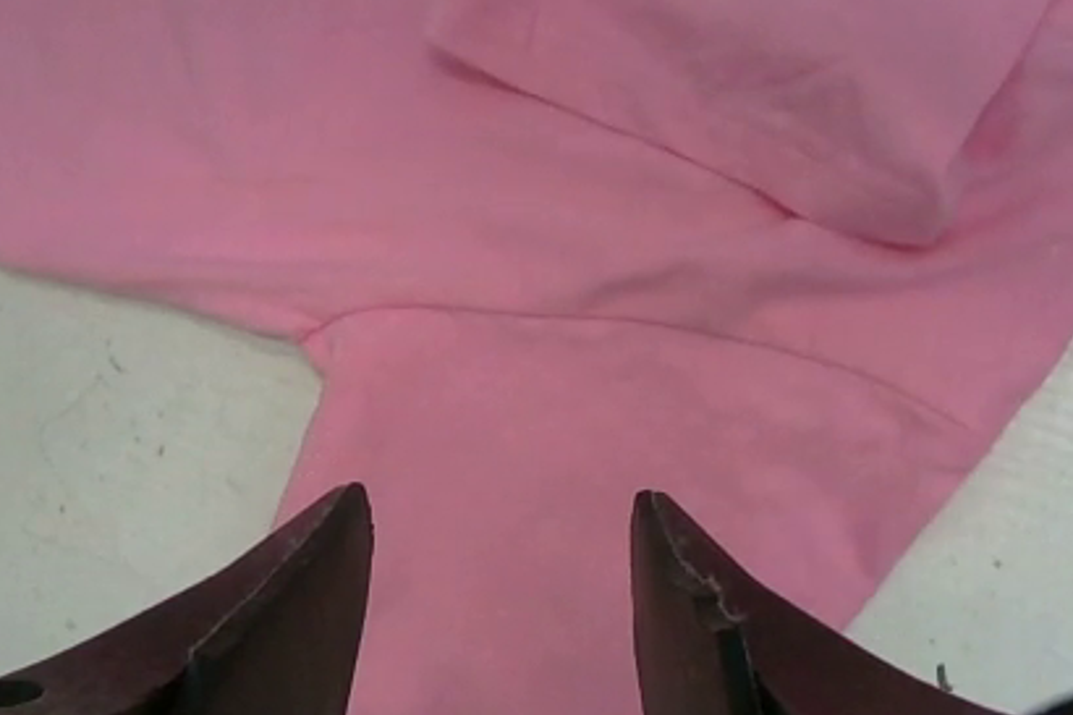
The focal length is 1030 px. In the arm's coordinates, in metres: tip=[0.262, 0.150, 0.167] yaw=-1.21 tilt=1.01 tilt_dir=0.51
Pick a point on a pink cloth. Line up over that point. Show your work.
Pink cloth: pixel (768, 158)
Spot straight below the gripper: (641, 514)
Offset right in the picture ≈ 0.037 m
Offset up in the picture ≈ 0.101 m
Picture right, in the arm's axes = (cos(yaw), sin(yaw)) = (cos(-1.21), sin(-1.21)) = (0.353, -0.936)
Picture up, in the arm's axes = (-sin(yaw), cos(yaw)) = (0.936, 0.353)
Move = offset right * picture right + offset up * picture up = 0.037 * (0.353, -0.936) + 0.101 * (0.936, 0.353) = (0.108, 0.001) m
New position = tip + move = (0.262, 0.150) + (0.108, 0.001) = (0.370, 0.151) m
Length of the move = sqrt(0.108^2 + 0.001^2) = 0.108 m
Lined up to begin with (within 0.02 m)? 0.108 >= 0.02, so no
